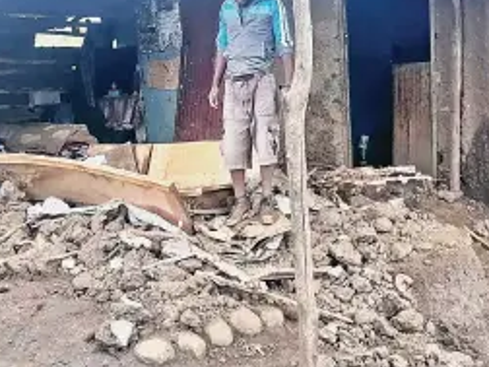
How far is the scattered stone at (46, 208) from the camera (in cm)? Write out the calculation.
Edge pixels: (26, 214), (71, 208)
Real size ≈ 34.7 cm
Apparent size = √((71 − 26)² + (214 − 208)²) = 45 px
Focal length ≈ 710 px
Depth = focal length × real size ÷ apparent size = 710 × 34.7 ÷ 45 = 547.5 cm
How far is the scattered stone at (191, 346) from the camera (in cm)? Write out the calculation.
Edge pixels: (176, 335), (206, 351)
Real size ≈ 20.6 cm
Apparent size = √((206 − 176)² + (351 − 335)²) = 34 px
Depth = focal length × real size ÷ apparent size = 710 × 20.6 ÷ 34 = 430.2 cm
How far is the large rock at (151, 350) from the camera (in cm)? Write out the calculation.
Edge pixels: (133, 350), (174, 350)
Real size ≈ 23.9 cm
Apparent size = 174 − 133 = 41 px
Depth = focal length × real size ÷ apparent size = 710 × 23.9 ÷ 41 = 413.9 cm
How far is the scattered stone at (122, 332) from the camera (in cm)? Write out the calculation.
Edge pixels: (122, 319), (122, 347)
Real size ≈ 16.7 cm
Apparent size = 347 − 319 = 28 px
Depth = focal length × real size ÷ apparent size = 710 × 16.7 ÷ 28 = 423.5 cm
